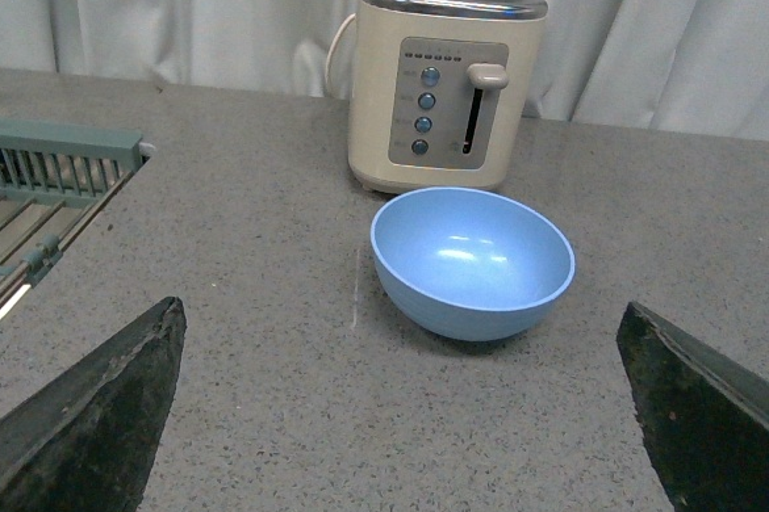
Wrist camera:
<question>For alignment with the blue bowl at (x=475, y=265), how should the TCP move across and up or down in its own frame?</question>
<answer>right: 0.090 m, down: 0.170 m</answer>
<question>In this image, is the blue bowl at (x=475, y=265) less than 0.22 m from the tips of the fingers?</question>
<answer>no</answer>
